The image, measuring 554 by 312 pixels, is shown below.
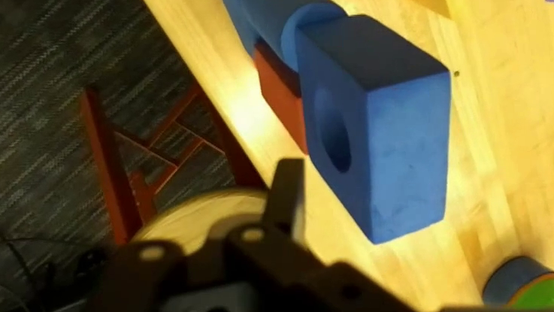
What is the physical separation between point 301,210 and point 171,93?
4.623ft

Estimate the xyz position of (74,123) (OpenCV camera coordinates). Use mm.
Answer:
(-501, -84, 1466)

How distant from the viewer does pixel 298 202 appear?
0.438ft

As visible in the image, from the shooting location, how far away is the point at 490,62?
55.7 centimetres

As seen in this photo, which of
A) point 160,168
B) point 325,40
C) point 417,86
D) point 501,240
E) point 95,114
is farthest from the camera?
point 160,168

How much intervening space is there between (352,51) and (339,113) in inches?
1.30

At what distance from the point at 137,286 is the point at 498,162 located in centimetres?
61.1

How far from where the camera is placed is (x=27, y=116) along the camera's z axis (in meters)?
1.423

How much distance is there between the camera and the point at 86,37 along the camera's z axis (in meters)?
1.376

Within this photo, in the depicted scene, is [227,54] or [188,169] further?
[188,169]

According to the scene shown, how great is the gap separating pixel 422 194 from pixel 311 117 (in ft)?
0.223

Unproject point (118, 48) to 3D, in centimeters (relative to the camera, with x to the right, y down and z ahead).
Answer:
(-38.4, -26.7, 141.1)

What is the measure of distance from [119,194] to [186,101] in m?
0.333

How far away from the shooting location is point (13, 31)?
1.322 m

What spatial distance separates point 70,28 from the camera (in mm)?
1356

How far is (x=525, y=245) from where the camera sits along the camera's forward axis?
74.4 centimetres

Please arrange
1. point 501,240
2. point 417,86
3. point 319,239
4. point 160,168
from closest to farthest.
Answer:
point 417,86 < point 319,239 < point 501,240 < point 160,168

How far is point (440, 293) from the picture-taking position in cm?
73.7

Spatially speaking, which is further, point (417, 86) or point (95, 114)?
point (95, 114)

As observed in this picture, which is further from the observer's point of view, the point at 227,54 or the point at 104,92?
the point at 104,92

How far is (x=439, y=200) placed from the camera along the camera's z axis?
0.772 feet

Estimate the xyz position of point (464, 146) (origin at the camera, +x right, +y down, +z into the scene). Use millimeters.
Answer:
(213, -10, 607)

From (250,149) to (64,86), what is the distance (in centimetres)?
103.1
